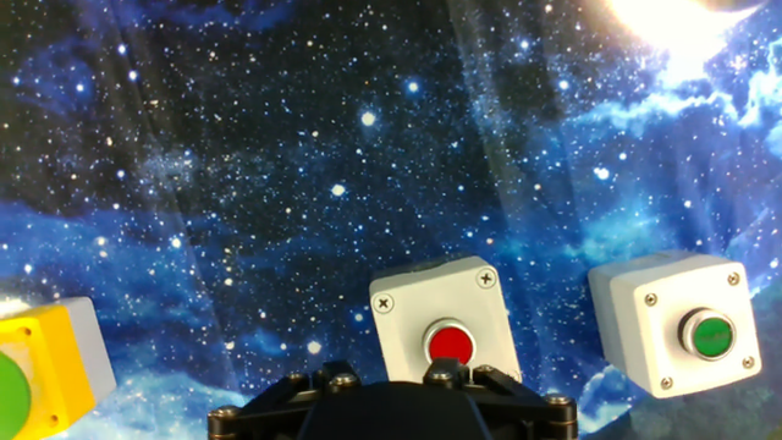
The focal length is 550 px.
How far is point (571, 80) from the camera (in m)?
0.39
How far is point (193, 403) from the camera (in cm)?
39.4
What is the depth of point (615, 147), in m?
0.40
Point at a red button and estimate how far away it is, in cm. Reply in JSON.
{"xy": [452, 344], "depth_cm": 30.4}
